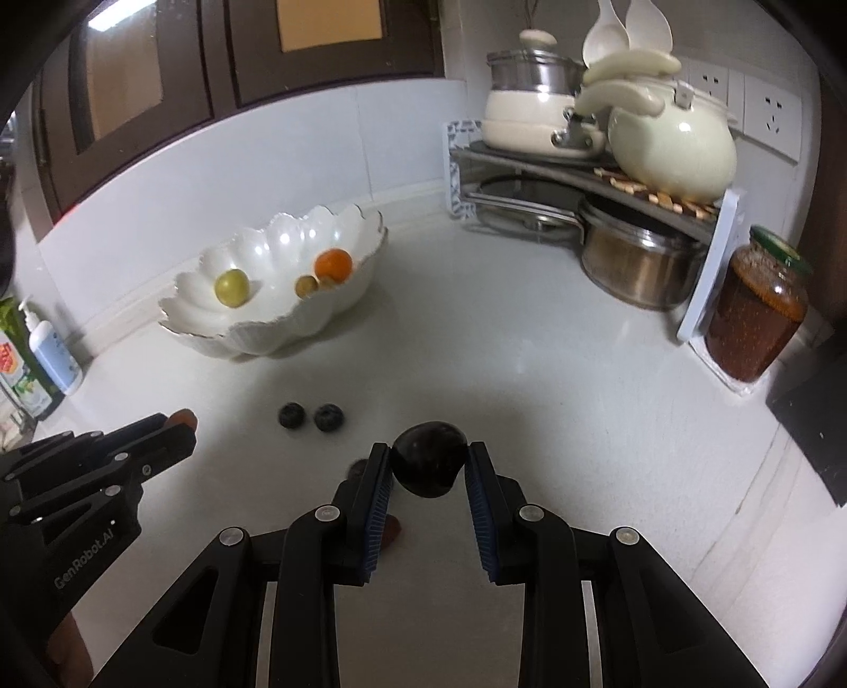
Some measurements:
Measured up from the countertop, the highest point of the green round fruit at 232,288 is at 5.2 cm.
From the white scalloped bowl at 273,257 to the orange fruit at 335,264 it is 14.3 cm.
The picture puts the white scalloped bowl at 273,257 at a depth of 41.7 cm.
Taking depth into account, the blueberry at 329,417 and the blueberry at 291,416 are 3.2 cm apart.
